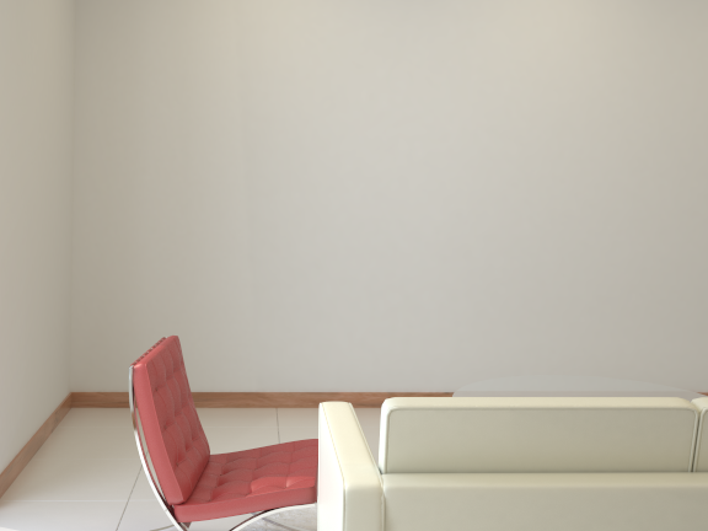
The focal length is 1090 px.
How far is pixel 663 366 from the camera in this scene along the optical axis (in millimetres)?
7167

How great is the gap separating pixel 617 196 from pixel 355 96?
1805 millimetres

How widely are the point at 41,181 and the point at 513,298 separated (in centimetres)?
306

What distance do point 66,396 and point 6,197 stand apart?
6.89 ft

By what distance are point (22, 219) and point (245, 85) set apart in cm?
198

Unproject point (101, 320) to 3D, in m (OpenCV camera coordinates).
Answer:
(-1.58, 0.34, 6.82)

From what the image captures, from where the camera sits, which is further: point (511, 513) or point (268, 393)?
point (268, 393)

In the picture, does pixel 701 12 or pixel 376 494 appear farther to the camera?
pixel 701 12

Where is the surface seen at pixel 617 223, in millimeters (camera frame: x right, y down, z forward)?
(1694, -277, 7064)

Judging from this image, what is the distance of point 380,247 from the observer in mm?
6938

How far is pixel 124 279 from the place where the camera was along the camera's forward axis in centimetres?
681

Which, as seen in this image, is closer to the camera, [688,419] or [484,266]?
[688,419]

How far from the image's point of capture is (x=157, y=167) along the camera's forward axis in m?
6.77

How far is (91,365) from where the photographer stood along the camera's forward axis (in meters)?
6.84

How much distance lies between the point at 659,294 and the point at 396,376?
178cm

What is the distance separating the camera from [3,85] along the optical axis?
15.7ft

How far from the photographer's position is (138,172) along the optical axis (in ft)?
22.2

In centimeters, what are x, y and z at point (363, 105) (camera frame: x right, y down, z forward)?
(6, -102, 685)

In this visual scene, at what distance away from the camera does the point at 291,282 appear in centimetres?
691

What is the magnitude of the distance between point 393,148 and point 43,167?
7.33 ft

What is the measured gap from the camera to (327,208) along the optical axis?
22.6 ft
